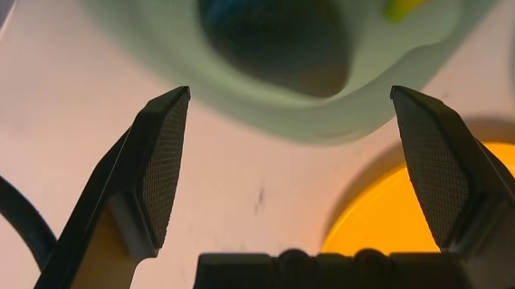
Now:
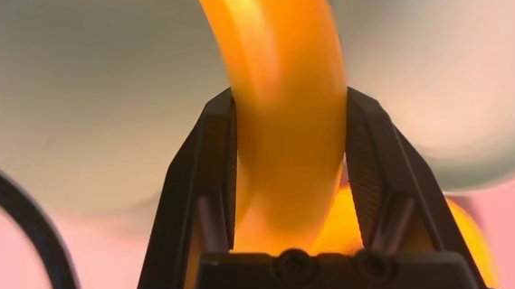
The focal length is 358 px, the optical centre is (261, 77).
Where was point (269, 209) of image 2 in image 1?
out of view
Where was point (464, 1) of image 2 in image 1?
out of view
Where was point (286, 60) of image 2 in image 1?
out of view
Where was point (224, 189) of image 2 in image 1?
on the gripper
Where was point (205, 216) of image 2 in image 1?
on the gripper
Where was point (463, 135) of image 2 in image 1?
out of view
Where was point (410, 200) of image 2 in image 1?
on the gripper
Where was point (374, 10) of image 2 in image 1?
out of view
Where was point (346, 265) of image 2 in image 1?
on the gripper
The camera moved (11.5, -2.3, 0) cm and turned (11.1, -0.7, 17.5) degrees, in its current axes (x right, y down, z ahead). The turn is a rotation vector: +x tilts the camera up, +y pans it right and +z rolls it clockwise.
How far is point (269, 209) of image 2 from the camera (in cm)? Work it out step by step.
Same point in image 1: out of view, so can't triangulate
Depth by eye ≈ 11.6 cm
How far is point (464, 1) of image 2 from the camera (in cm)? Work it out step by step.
Same point in image 1: out of view, so can't triangulate
Depth by eye ≈ 22.7 cm
